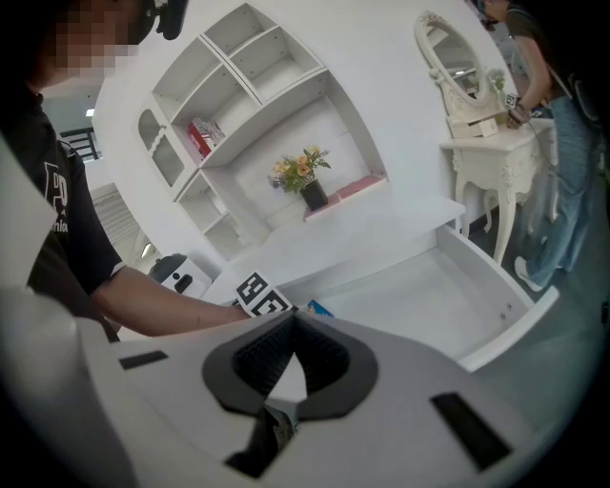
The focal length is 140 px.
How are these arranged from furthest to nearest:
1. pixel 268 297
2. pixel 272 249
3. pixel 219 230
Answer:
1. pixel 219 230
2. pixel 272 249
3. pixel 268 297

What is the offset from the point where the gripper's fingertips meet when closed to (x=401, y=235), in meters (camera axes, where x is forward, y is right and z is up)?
(0.163, 0.223, 0.069)

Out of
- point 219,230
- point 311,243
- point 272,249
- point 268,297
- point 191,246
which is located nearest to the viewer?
point 268,297

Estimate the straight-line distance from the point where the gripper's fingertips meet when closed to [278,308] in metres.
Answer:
0.16

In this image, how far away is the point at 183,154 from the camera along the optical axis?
521mm

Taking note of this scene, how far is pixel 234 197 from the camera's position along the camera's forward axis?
741 millimetres

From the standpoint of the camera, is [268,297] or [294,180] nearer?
[268,297]

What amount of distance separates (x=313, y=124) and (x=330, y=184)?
341mm

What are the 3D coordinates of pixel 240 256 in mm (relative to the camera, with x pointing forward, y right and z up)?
(831, -358, -81)

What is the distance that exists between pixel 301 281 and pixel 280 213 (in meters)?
0.62

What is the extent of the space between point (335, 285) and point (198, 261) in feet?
4.42

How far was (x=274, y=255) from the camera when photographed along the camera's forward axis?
566 mm

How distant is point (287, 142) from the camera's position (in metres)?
0.69

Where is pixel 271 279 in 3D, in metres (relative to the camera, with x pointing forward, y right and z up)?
(0.432, -0.089, -0.112)

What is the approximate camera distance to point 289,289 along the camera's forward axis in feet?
1.47

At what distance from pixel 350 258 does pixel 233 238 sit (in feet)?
2.94

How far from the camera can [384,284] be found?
1.091 ft

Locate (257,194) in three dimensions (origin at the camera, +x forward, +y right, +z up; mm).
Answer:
(859, -264, 304)

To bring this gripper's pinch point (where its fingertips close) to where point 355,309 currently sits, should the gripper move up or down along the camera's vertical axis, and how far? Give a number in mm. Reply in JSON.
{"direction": "down", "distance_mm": 110}

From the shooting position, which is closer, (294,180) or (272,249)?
(294,180)

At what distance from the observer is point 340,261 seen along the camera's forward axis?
1.070 ft

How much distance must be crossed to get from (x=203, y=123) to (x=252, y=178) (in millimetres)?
420

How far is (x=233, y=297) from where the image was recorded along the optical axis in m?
0.46

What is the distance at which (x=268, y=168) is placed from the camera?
30.49 inches

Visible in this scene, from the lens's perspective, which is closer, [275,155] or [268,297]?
[268,297]

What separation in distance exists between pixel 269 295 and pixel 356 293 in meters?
0.24

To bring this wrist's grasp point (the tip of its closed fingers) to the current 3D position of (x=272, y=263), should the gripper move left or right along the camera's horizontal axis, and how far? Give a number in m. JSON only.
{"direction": "left", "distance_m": 0.096}
